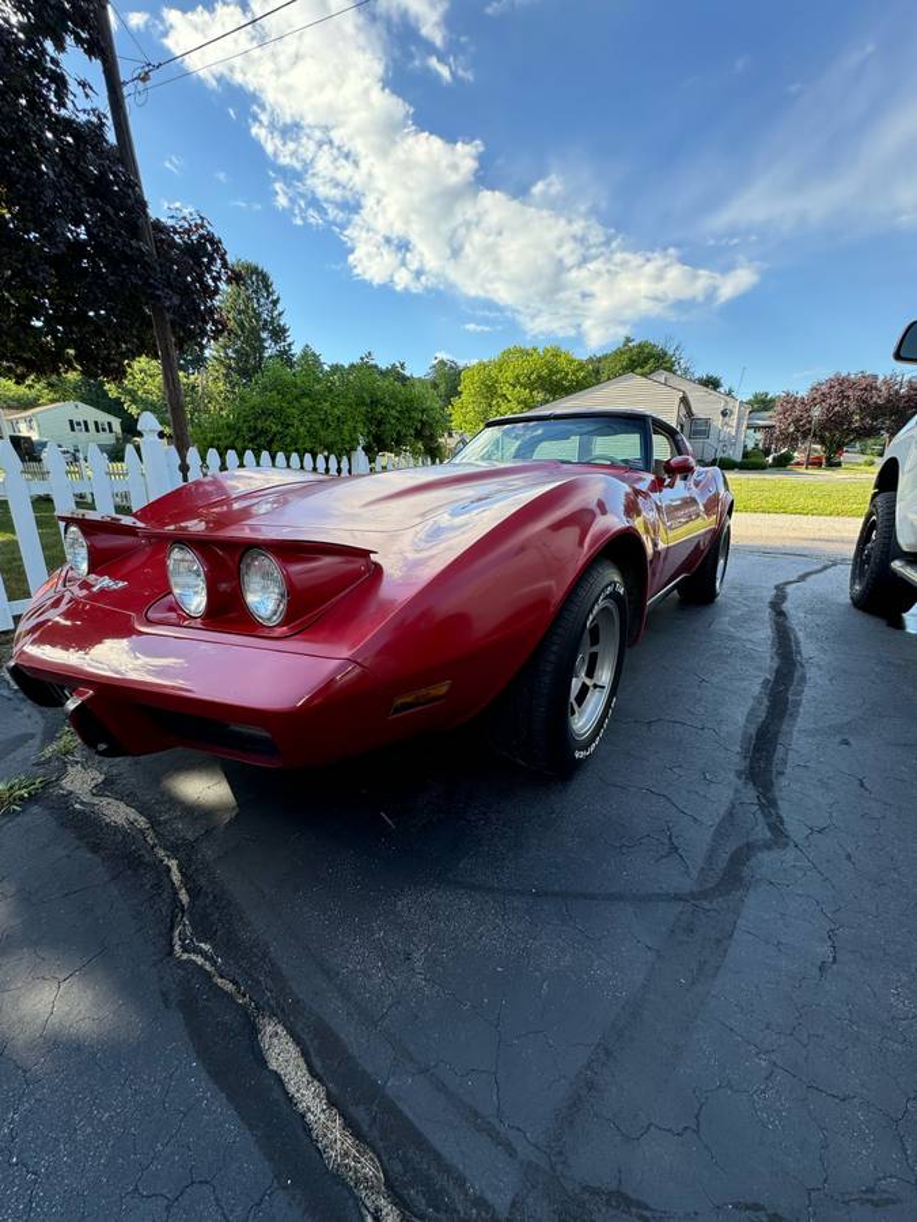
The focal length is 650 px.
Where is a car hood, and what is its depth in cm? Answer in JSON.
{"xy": [348, 503], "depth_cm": 228.0}
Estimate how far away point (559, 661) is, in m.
2.07
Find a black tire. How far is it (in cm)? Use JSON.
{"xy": [556, 672], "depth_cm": 207.2}
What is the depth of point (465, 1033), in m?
1.52
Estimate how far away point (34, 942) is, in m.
1.74
